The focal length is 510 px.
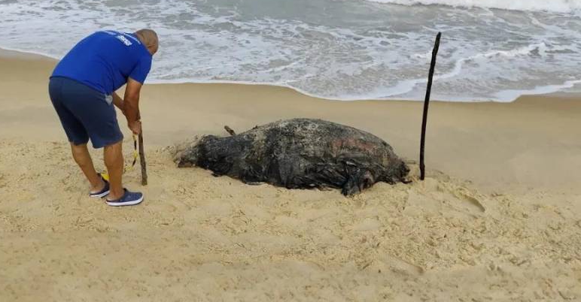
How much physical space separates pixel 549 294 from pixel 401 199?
50.0 inches

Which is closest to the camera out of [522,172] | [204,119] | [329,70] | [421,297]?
[421,297]

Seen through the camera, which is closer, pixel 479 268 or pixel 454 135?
pixel 479 268

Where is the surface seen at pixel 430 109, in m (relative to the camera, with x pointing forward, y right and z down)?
(5.91, 1.60, -0.48)

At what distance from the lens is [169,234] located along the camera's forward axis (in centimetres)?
329

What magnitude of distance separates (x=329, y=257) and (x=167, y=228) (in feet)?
3.55

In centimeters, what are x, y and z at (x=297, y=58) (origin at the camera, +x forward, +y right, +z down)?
(741, 10, -134)

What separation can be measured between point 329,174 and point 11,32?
21.6ft

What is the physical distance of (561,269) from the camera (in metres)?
3.12

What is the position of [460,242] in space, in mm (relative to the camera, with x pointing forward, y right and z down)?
(3372, 1122, 602)

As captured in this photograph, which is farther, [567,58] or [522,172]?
[567,58]

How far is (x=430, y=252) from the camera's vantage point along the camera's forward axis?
325cm

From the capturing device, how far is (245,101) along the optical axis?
597 cm

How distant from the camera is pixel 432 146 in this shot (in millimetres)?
5103

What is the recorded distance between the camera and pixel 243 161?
4.21 m

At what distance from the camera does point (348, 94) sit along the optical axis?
6.27m

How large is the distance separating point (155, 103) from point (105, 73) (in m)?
2.70

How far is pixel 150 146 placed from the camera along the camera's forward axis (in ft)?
15.8

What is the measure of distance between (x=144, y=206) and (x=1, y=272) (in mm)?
1037

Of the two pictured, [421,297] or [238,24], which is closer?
[421,297]

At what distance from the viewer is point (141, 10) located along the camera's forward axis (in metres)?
9.78

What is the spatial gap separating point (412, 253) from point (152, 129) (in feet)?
10.1

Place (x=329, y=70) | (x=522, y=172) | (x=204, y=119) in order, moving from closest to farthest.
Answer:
(x=522, y=172) < (x=204, y=119) < (x=329, y=70)
